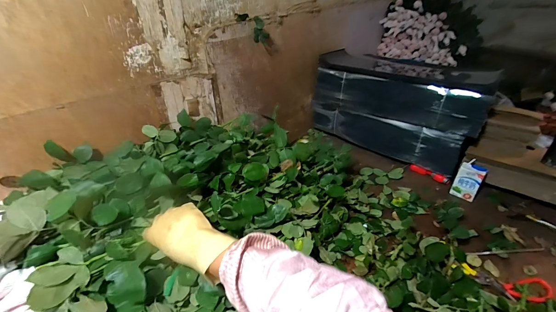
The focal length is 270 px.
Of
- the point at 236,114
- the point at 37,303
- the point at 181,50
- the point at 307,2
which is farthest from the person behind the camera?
the point at 307,2

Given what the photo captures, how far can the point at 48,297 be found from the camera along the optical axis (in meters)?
0.382

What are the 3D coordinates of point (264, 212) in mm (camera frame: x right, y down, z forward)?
(-30, 123, 581)

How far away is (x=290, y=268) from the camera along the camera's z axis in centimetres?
33.1

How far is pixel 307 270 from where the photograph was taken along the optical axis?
12.49 inches

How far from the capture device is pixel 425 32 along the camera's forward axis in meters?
1.318

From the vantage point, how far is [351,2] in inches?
48.97

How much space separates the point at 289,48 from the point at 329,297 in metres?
0.872

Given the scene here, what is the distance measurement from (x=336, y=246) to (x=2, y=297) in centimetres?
63.6

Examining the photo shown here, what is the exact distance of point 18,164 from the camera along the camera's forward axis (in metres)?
0.529

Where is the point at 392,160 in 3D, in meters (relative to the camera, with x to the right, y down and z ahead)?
(0.453, 0.019, 1.054)

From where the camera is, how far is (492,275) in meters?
0.647

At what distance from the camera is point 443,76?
4.316 feet

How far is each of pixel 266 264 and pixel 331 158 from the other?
1.592 feet

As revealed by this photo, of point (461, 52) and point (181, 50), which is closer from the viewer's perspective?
point (181, 50)

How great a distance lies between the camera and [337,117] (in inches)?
44.79

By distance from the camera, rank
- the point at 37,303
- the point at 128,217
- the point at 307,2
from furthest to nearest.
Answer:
1. the point at 307,2
2. the point at 128,217
3. the point at 37,303

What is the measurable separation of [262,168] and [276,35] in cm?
51.3

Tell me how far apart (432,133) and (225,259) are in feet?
2.742

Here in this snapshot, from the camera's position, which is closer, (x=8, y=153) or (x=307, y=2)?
(x=8, y=153)

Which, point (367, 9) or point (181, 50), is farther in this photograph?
point (367, 9)

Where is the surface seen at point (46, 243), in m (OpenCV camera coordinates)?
(-0.380, 0.144, 0.437)

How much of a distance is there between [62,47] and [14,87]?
0.111 meters
